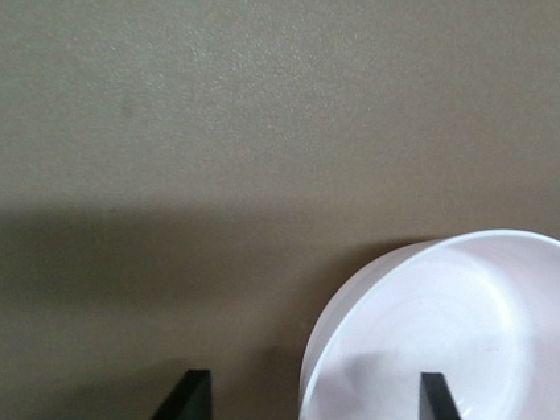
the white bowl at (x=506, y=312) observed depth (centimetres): 20.0
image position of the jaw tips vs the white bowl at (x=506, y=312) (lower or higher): lower
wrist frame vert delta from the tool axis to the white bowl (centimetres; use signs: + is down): -1.5
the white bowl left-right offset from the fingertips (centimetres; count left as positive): -7.2
